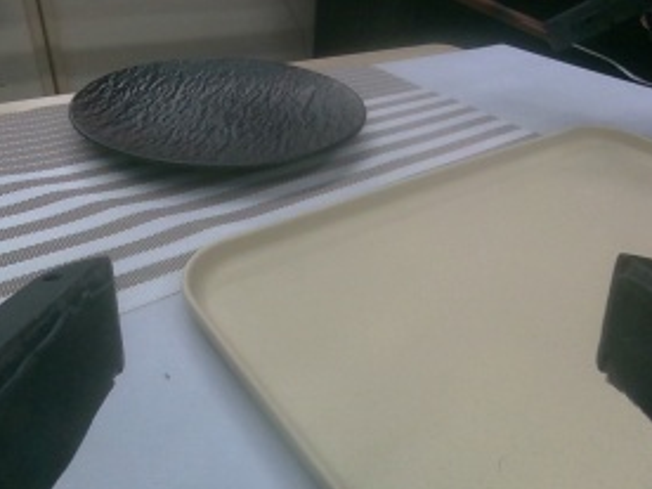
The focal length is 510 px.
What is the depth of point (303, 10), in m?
1.776
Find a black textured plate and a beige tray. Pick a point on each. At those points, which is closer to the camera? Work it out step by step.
Black textured plate: at (216, 109), depth ≈ 39.8 cm
Beige tray: at (468, 289), depth ≈ 24.7 cm
Compare the depths: 24.7 < 39.8
Answer: beige tray
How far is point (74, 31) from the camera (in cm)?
137.1
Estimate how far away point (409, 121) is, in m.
0.431
